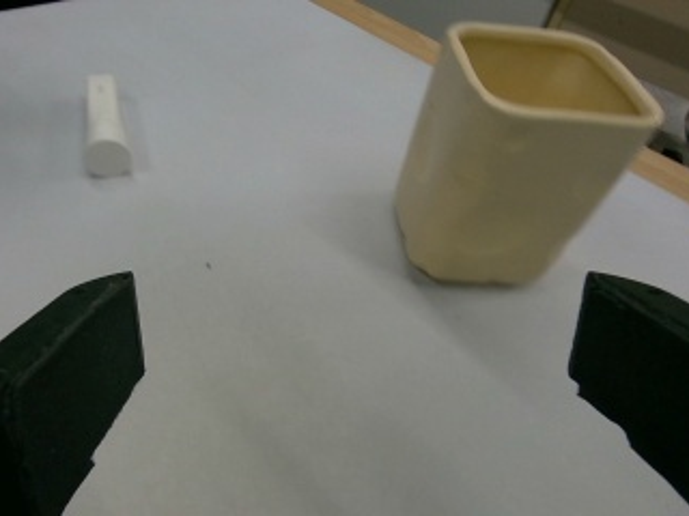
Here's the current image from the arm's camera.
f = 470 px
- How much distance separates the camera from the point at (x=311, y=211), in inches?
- 11.2 inches.
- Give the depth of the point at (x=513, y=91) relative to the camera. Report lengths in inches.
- 10.0 inches.
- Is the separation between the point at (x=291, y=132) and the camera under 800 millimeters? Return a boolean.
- True
